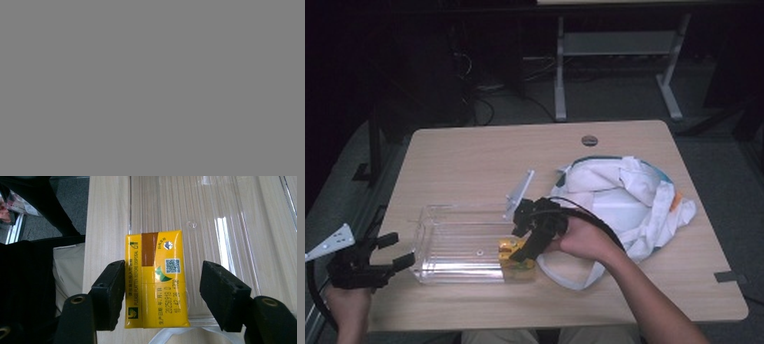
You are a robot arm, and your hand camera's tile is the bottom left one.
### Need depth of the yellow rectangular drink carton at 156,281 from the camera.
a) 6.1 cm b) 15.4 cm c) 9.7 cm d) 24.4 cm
c

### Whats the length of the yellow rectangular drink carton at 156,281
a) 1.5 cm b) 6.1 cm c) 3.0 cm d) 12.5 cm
b

